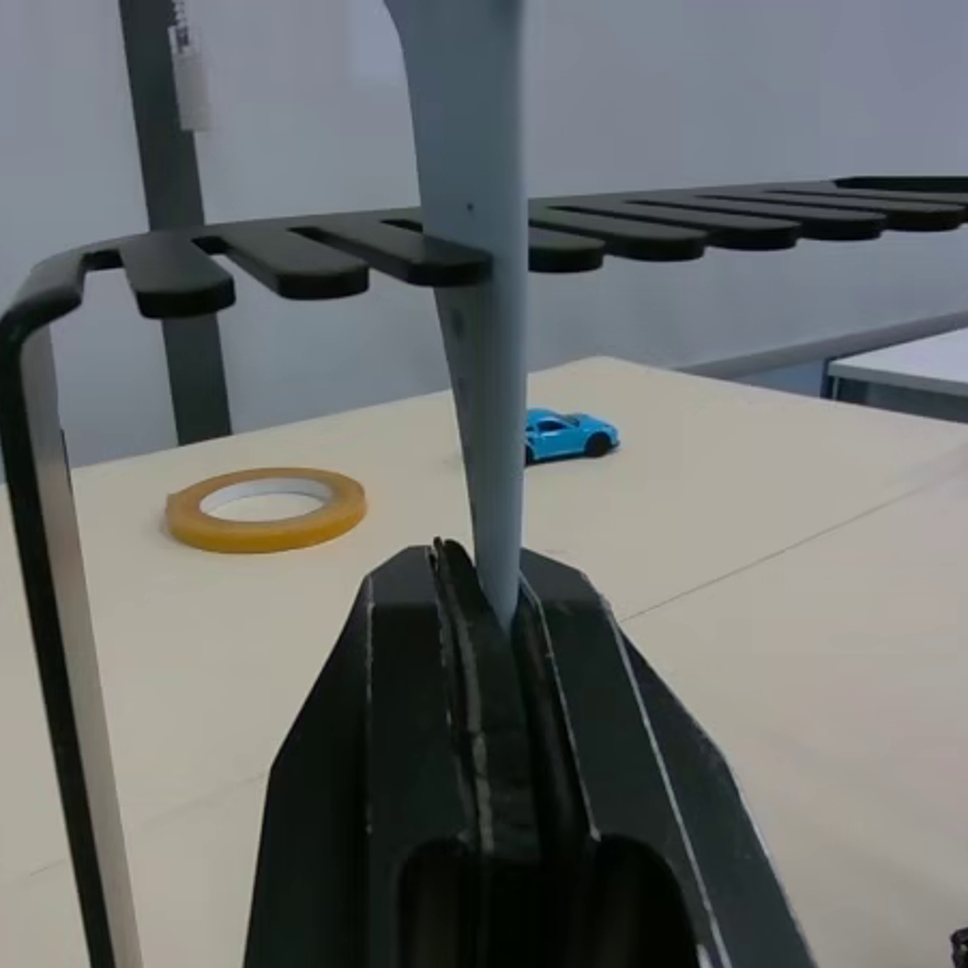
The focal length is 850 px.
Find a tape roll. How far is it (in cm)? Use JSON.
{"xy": [189, 509], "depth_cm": 48.9}
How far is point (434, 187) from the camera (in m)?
0.073
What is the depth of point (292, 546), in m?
0.459
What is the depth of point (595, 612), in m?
0.072
